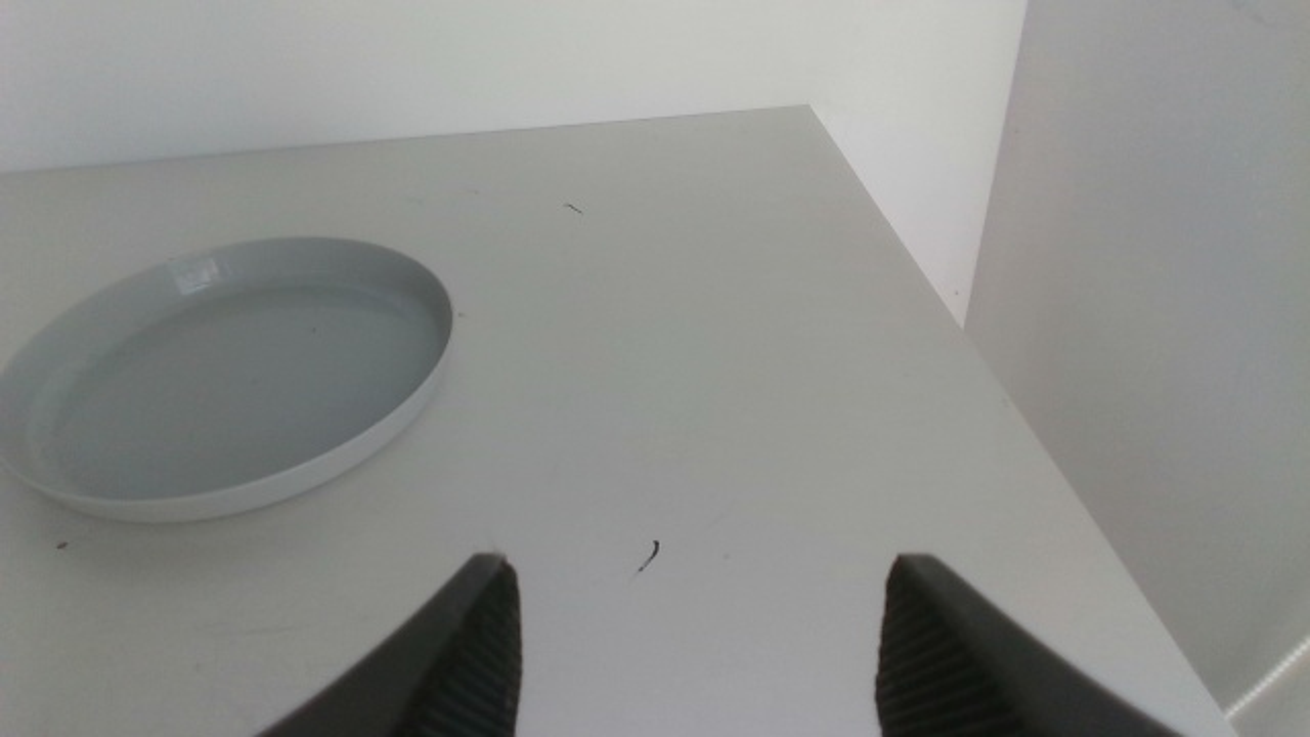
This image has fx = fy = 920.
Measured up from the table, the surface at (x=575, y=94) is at 23 millimetres.
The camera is 250 millimetres above the table.
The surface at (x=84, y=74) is 55 millimetres above the table.
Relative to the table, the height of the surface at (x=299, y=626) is 0 millimetres.
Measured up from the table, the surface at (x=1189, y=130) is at 45 millimetres.
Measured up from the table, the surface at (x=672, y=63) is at 38 millimetres.
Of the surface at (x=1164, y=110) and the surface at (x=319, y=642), the surface at (x=319, y=642) is lower.
